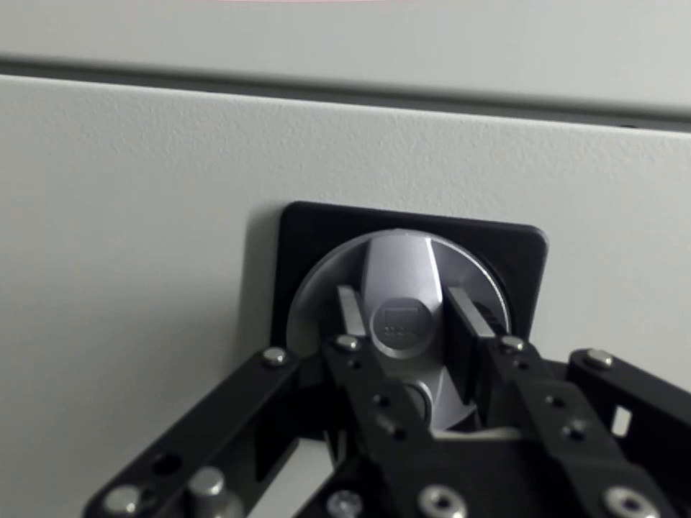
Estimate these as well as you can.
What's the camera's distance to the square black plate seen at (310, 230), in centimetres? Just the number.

16.3

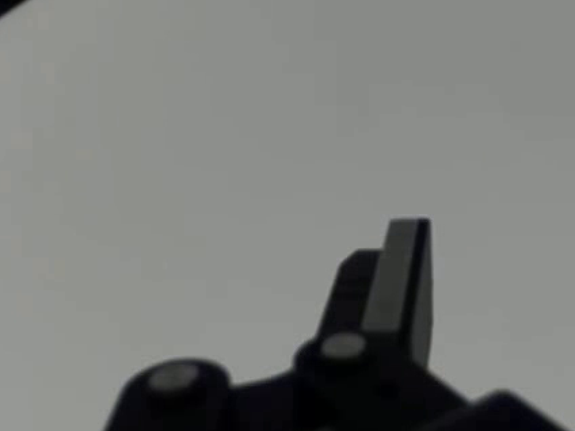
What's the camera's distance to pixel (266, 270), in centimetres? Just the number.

31.1

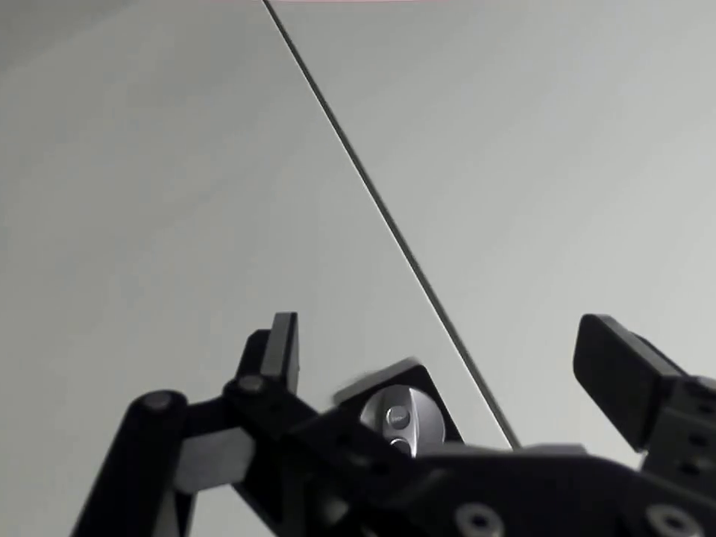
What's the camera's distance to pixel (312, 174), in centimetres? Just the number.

55.4

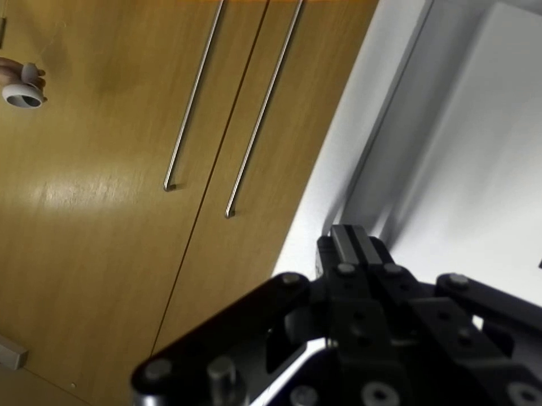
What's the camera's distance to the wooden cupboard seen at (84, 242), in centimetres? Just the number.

129.7

